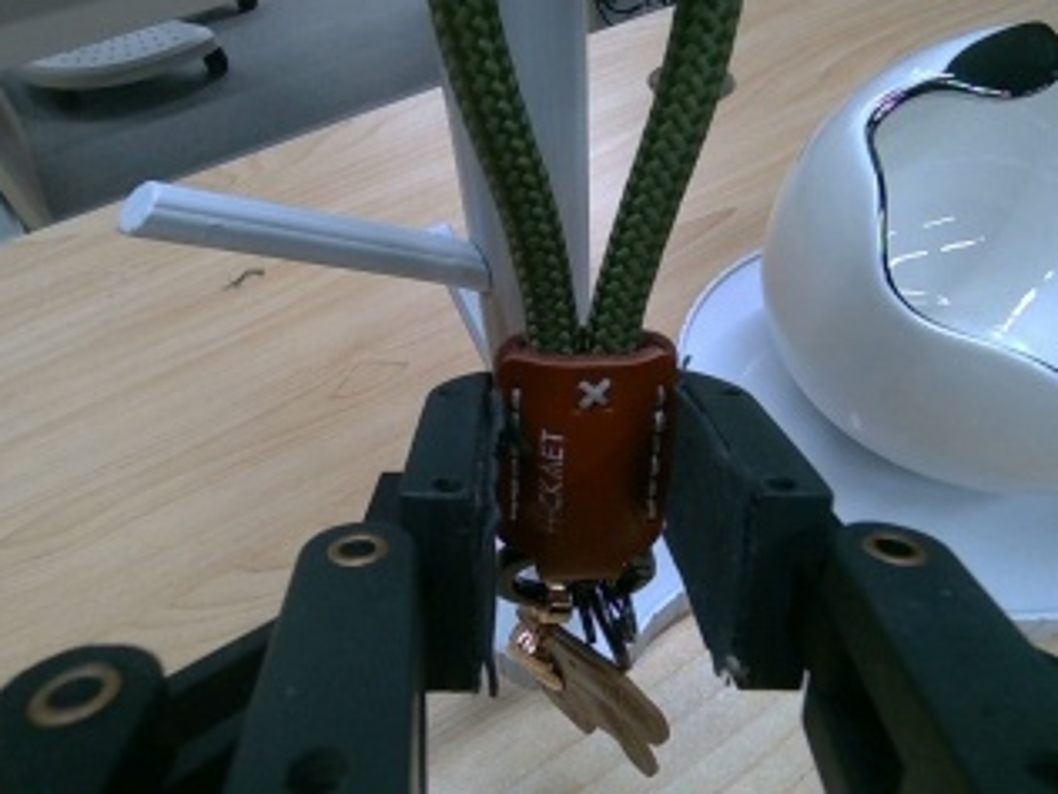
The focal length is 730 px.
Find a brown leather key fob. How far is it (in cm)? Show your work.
Position in the image: (584, 457)
Opposite edges: (587, 358), (592, 579)
Size in the image = √((592 − 587)² + (579 − 358)²) = 221 px
Physical size ≈ 3.0 cm
Distance = focal length × physical size / size in the image = 730 × 3.0 / 221 = 9.9 cm
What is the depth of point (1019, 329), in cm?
25.0
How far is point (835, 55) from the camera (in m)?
0.419
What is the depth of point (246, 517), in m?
0.247
